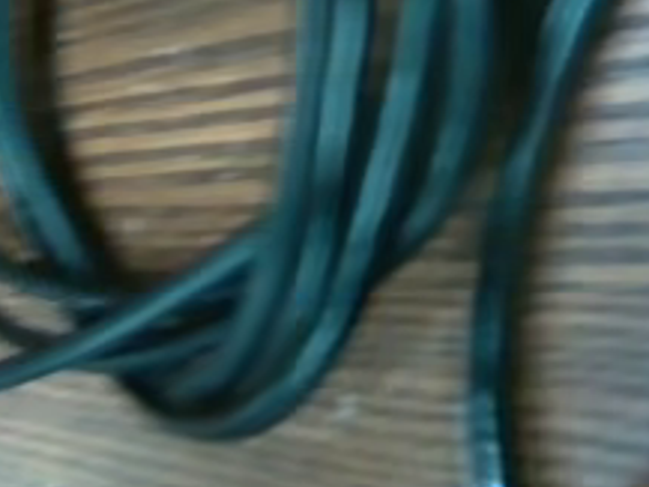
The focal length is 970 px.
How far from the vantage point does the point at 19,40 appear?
140 millimetres

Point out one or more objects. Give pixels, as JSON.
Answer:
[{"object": "cables", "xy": [390, 138]}]

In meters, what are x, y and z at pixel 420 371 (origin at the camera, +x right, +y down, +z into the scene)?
(0.010, 0.015, 0.117)

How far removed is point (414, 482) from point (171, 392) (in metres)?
0.031

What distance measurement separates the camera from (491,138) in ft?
0.340

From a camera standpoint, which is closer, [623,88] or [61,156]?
[623,88]

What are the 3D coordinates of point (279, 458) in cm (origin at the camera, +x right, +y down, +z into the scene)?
(-0.6, 2.9, 13.2)

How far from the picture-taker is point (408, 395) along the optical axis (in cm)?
11.9

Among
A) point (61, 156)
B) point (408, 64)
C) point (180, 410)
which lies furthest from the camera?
point (61, 156)

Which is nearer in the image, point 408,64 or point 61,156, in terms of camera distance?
point 408,64

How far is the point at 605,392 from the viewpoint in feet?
0.346

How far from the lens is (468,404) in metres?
0.114

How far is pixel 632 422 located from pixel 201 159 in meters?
0.058

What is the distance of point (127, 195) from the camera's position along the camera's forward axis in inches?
5.34

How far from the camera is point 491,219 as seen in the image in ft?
0.343

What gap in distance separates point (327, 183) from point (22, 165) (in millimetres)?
61

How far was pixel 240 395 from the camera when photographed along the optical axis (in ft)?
0.348
